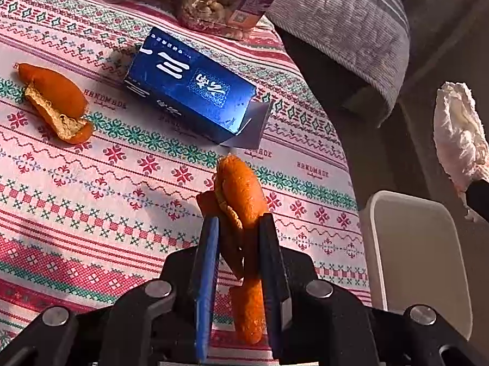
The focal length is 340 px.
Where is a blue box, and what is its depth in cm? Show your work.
Pixel: (184, 94)
Edges: (135, 53), (247, 121)
Size in pixels = √((247 − 135)² + (121 − 53)²) = 131 px
Real size ≈ 10.7 cm
Distance from the camera = focal length × real size / size in pixels = 340 × 10.7 / 131 = 27.8 cm
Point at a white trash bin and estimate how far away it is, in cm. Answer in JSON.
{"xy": [413, 263], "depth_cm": 47.1}
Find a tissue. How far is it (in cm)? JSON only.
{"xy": [464, 131], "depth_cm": 15.9}
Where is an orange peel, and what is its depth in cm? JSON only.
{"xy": [241, 196], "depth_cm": 11.8}
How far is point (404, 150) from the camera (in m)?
0.859
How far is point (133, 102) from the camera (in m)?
0.282
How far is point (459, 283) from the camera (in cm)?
39.0
